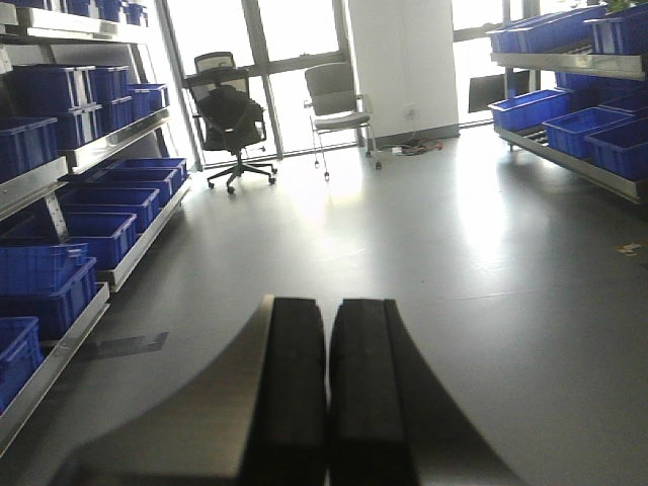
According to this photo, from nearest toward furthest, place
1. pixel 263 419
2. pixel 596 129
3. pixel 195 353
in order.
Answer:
1. pixel 263 419
2. pixel 195 353
3. pixel 596 129

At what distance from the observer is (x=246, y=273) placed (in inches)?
98.65

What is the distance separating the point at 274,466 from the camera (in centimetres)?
7.7

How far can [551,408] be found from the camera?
136.5 centimetres

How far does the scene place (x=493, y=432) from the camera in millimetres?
1319

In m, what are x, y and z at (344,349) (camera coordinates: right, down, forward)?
(0.006, 0.025, 0.097)

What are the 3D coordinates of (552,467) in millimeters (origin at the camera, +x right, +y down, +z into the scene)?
(569, 586, 1194)

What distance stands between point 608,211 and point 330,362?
2871 mm

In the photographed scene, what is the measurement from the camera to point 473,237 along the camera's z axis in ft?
8.242

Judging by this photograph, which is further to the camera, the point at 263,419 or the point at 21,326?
the point at 21,326

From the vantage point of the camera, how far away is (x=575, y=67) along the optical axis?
103.89 inches

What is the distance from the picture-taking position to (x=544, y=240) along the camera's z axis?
7.736 ft

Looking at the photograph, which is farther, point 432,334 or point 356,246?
point 356,246

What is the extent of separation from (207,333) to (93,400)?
1.521 feet

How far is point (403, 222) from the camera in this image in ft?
9.431

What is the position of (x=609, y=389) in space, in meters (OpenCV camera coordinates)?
(0.823, 0.469, 1.397)

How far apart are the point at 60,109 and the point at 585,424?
209.0 centimetres

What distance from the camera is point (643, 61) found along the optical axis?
6.805ft

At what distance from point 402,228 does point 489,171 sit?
44.43 inches

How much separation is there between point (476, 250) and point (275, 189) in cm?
198.0

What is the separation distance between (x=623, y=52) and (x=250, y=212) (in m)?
2.320

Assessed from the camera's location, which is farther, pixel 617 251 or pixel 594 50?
pixel 594 50

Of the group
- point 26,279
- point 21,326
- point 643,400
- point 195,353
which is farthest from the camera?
point 195,353
